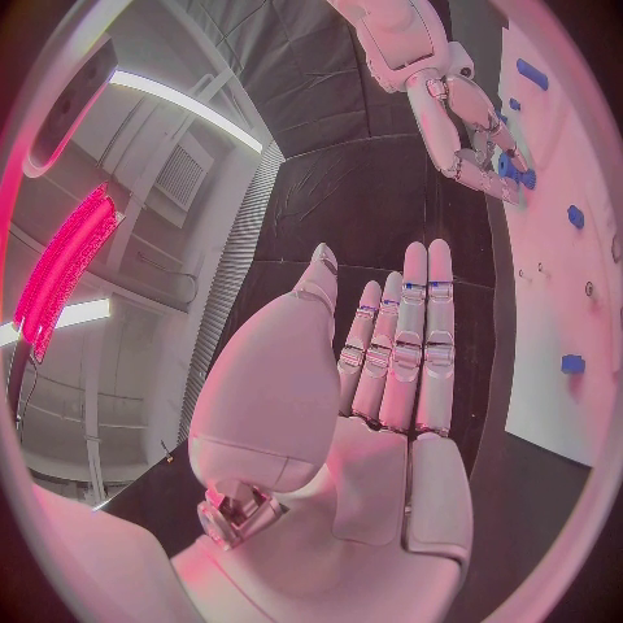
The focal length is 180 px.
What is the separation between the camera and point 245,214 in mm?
1324

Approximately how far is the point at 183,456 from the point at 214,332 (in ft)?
2.26

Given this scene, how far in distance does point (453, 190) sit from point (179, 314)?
6.848 ft

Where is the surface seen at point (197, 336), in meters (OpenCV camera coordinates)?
(-0.936, 0.158, 1.238)

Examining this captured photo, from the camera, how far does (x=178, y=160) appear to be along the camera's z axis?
1269 millimetres

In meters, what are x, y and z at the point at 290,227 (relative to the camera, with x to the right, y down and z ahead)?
(-0.146, -0.404, 1.006)

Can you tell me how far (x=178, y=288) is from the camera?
143.1cm

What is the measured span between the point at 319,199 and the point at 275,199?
38.3cm

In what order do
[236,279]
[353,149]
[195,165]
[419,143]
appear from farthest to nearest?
1. [195,165]
2. [236,279]
3. [353,149]
4. [419,143]

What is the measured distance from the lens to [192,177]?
1455mm

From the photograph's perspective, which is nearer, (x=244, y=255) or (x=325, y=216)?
(x=325, y=216)

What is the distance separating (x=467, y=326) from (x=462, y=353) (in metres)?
0.09

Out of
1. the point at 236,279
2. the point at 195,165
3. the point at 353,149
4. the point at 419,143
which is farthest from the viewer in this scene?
the point at 195,165

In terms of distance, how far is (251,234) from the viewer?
1.21 meters

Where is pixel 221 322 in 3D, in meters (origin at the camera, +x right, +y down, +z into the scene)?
(-0.645, 0.057, 1.128)

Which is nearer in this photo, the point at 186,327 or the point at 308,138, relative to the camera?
the point at 308,138

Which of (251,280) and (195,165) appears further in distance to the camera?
(195,165)

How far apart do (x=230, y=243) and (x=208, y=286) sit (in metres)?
0.34

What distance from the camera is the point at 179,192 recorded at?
1386 mm

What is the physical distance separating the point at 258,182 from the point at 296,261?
0.93m

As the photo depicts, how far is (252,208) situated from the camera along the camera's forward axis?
4.262 feet

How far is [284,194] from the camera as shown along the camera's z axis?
3.643 ft

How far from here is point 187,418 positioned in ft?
3.47
